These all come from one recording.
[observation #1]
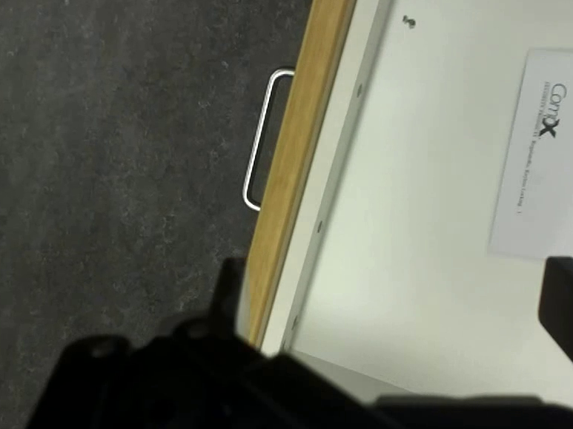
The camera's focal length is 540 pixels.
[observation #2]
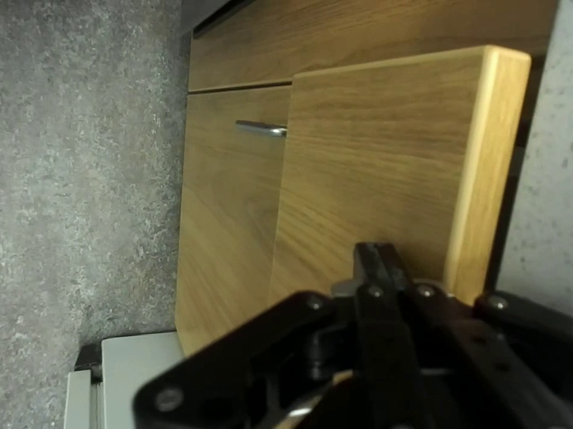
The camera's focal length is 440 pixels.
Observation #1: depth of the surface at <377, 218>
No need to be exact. Roughly 40 cm.
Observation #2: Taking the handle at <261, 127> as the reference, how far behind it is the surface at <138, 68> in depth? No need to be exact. The surface at <138, 68> sits 47 cm further back.
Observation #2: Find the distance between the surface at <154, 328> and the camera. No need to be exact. 102 cm or so.
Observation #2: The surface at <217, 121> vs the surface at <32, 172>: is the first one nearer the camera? yes
